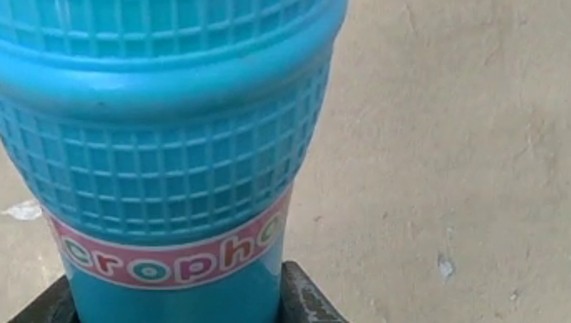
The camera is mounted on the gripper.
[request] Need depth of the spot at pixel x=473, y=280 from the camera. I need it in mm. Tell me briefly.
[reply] Roughly 234 millimetres.
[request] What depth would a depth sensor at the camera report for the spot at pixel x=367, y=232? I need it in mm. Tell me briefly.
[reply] Maybe 237 millimetres.
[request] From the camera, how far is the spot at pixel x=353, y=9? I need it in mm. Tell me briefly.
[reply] 243 millimetres or so.
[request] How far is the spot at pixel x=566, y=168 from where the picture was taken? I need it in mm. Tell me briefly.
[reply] Looks like 236 millimetres.
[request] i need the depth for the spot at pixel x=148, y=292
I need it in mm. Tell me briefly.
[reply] About 90 millimetres from the camera.
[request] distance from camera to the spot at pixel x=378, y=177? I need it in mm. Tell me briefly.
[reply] The camera is 238 millimetres from the spot at pixel x=378, y=177.
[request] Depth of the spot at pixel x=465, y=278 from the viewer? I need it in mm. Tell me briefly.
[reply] Close to 234 millimetres.
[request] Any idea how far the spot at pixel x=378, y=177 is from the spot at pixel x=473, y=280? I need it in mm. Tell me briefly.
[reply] Straight line: 44 millimetres.
